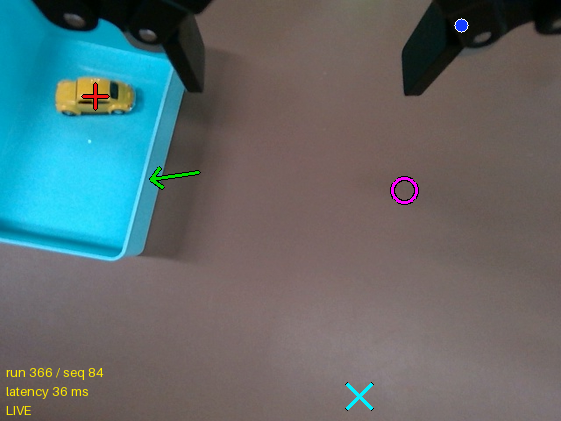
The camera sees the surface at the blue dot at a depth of 10.3 cm.
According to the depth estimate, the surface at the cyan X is 45.7 cm from the camera.
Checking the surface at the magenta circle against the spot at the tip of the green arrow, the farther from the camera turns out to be the surface at the magenta circle.
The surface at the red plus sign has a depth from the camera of 45.9 cm.
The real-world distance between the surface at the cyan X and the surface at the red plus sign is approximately 54.5 cm.
